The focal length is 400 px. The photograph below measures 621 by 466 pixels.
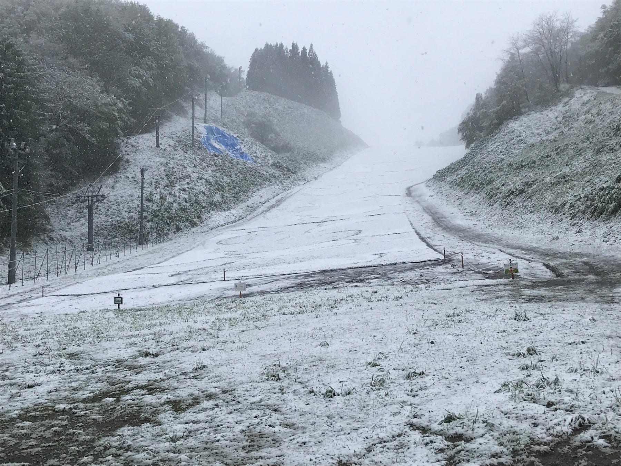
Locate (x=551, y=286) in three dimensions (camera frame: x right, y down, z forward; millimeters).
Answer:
(7723, 1719, 12828)

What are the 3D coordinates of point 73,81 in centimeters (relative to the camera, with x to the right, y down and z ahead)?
(-2731, -1742, 4609)

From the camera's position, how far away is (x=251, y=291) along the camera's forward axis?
18.1 metres

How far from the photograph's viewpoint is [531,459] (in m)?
4.22

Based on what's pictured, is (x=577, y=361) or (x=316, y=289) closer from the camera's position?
(x=577, y=361)

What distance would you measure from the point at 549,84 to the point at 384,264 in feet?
154

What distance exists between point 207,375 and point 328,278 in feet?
40.3

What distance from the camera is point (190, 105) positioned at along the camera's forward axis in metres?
73.8

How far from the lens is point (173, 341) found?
9.74 metres

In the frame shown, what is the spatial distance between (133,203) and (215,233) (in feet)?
30.8

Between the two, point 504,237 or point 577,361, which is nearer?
point 577,361

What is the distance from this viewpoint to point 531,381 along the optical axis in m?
5.78

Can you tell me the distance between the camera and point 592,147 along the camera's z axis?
30.4m

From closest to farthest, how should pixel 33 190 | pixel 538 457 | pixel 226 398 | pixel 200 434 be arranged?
1. pixel 538 457
2. pixel 200 434
3. pixel 226 398
4. pixel 33 190

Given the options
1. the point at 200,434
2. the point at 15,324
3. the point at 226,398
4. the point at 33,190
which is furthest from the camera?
the point at 33,190

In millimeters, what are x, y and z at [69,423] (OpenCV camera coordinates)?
(-3474, 2739, 5762)

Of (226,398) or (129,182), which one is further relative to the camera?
(129,182)

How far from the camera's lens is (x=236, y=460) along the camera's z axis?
4602 mm

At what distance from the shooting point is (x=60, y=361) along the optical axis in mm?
8578

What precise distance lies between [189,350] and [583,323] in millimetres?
8364

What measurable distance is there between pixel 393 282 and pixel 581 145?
2563 cm

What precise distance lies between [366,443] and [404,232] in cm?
2641

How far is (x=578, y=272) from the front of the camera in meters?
14.6
